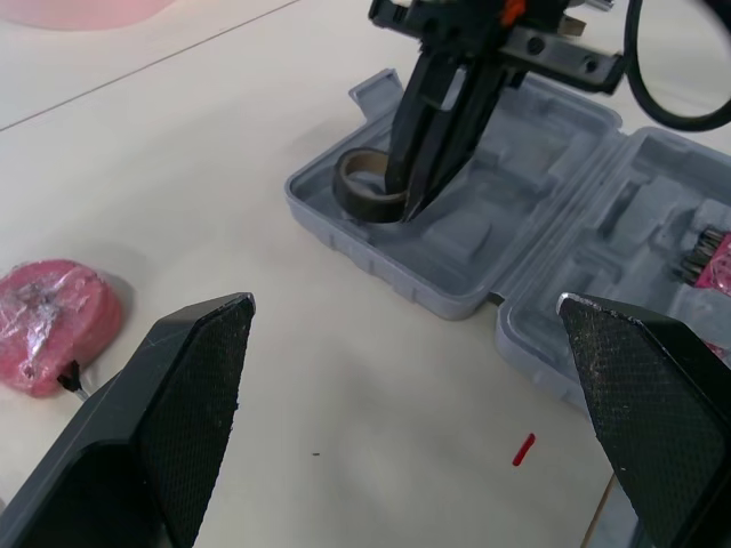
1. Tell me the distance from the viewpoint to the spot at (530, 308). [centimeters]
Somewhere near 20.6 cm.
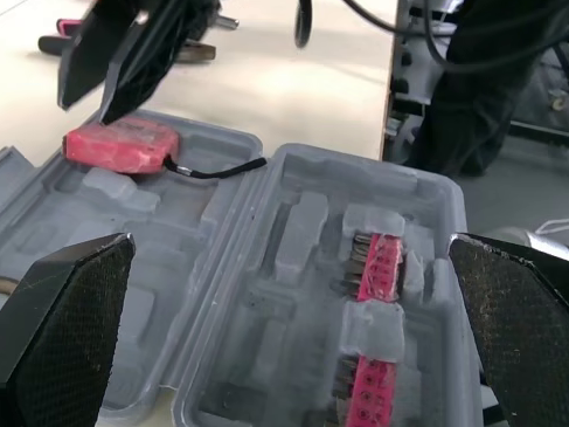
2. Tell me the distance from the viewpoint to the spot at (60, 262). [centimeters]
Somewhere near 7.3 cm.
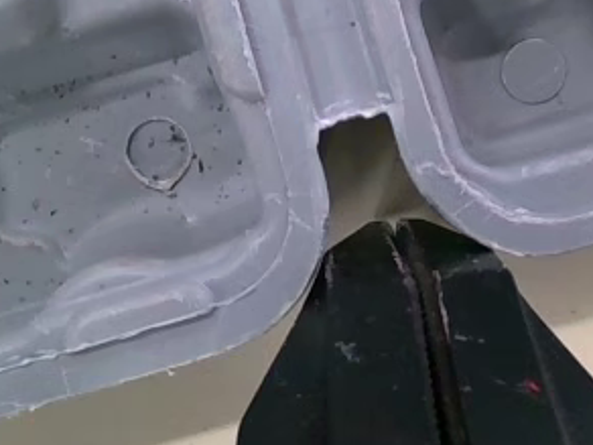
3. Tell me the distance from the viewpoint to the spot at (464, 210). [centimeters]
Somewhere near 8.0 cm.
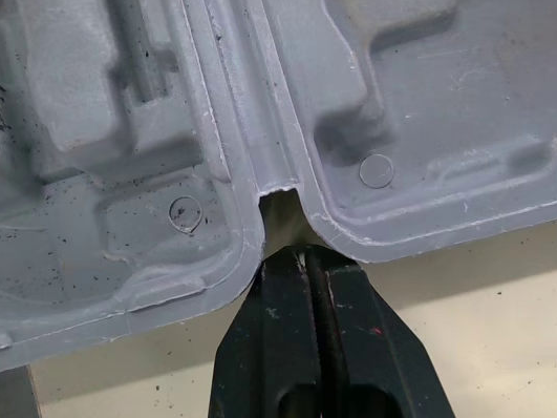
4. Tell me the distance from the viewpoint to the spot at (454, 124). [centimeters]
Somewhere near 9.4 cm.
